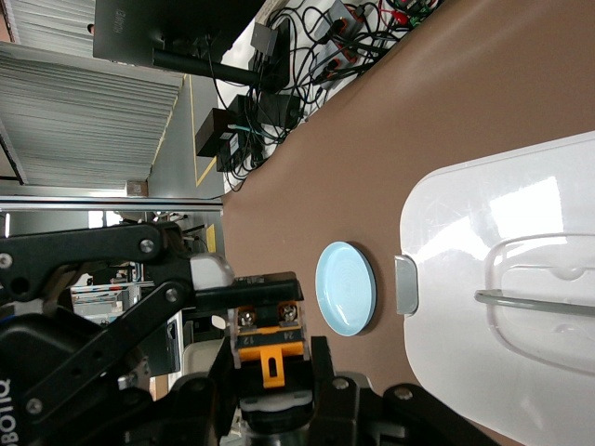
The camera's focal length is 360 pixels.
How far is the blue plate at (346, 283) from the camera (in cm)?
70.5
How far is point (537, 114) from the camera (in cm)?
41.4
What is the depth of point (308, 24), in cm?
85.1
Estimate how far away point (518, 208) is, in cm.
28.7
